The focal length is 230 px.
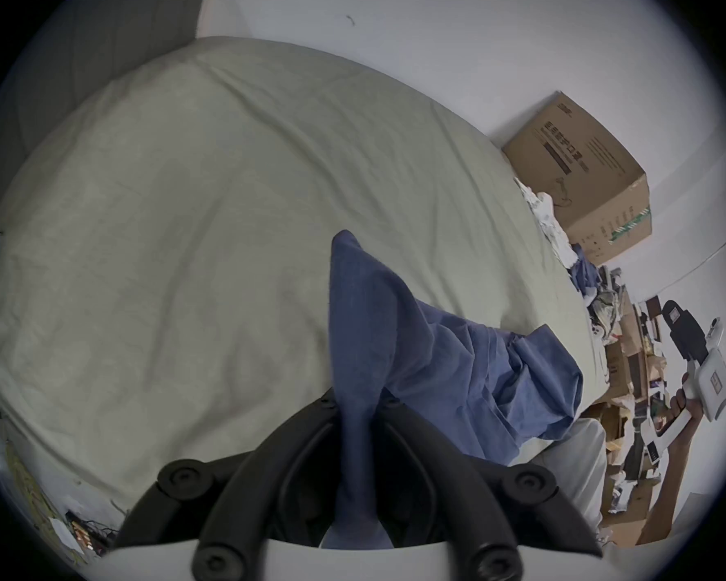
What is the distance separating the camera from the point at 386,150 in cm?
34.0

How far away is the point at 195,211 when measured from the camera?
6.77 inches

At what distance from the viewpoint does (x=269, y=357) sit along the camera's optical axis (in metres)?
0.159

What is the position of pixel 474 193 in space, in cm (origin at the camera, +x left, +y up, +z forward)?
(-23.8, 20.5, 42.9)

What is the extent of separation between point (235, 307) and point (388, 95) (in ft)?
2.245

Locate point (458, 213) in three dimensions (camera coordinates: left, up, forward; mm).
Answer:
(-159, 128, 354)

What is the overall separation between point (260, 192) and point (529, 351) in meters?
0.386

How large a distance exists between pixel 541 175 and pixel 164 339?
4.000 feet

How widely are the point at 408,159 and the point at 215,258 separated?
13.43 inches

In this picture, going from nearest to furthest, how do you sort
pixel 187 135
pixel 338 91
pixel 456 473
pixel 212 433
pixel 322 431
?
pixel 456 473
pixel 322 431
pixel 212 433
pixel 187 135
pixel 338 91

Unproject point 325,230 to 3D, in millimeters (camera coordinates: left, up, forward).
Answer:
(37, 60, 225)

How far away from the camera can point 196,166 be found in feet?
0.612

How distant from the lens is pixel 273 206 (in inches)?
8.23

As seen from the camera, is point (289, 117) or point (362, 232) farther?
point (289, 117)

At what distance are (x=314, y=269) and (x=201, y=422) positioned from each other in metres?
0.156

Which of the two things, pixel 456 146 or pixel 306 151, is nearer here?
pixel 306 151

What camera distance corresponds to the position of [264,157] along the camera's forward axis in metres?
0.229

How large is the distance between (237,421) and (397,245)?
230 millimetres

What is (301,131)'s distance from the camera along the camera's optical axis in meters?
0.273

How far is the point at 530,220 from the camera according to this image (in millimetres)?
587

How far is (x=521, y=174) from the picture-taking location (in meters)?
0.829

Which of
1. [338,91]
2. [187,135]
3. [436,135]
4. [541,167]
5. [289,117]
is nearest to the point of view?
[187,135]

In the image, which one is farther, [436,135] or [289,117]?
[436,135]
